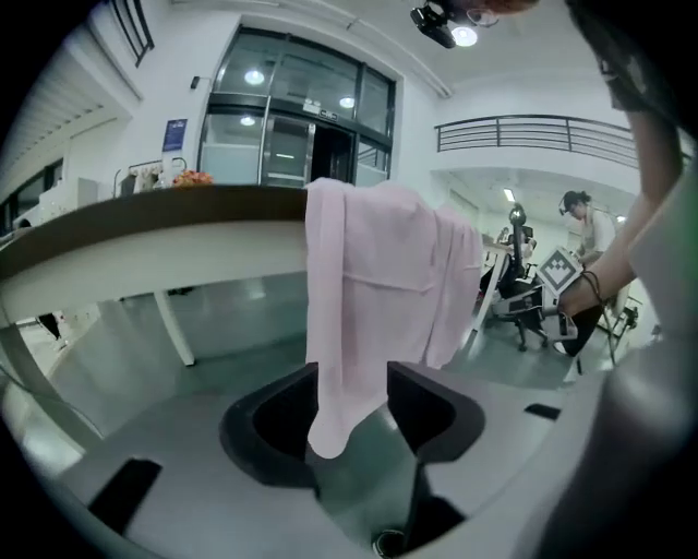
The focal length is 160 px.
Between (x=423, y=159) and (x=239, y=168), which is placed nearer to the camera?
(x=239, y=168)

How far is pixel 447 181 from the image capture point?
13.101 ft

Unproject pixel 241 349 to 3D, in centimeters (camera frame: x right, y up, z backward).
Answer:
(-66.2, -40.7, -83.8)

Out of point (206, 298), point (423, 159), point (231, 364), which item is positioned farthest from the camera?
point (423, 159)

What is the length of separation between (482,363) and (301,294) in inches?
64.82

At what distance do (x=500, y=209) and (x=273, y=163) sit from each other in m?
8.246

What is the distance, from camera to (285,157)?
214.8 cm

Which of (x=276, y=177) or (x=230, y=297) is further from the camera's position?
(x=276, y=177)

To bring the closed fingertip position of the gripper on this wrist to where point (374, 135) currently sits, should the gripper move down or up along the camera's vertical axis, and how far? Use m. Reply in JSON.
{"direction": "up", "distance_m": 3.009}

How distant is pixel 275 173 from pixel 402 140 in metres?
2.703

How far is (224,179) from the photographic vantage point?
1829 mm

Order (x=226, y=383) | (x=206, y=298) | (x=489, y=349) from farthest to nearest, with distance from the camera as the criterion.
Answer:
1. (x=206, y=298)
2. (x=489, y=349)
3. (x=226, y=383)

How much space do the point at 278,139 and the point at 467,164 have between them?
3782mm

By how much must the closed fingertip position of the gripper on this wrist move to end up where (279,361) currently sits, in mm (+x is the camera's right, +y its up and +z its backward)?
(-410, -390, -709)

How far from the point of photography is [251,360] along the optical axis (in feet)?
2.562

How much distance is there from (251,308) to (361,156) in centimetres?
337.2

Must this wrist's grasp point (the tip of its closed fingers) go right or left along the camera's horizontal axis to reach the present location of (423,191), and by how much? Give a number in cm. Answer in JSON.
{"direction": "right", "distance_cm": 175.9}

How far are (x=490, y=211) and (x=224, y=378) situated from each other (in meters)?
9.205

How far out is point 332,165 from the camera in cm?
306.0

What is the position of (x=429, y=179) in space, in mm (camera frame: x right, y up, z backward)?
(1944, 2595, -3562)

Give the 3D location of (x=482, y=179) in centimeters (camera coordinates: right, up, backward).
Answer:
(344.5, 271.2, -326.5)

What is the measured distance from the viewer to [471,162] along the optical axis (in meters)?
2.646

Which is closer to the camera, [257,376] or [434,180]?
[257,376]

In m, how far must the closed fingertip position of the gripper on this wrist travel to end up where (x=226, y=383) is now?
0.901

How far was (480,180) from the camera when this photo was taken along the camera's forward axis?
341.1 centimetres

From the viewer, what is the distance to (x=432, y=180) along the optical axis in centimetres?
364.4

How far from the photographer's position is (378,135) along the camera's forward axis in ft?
8.928
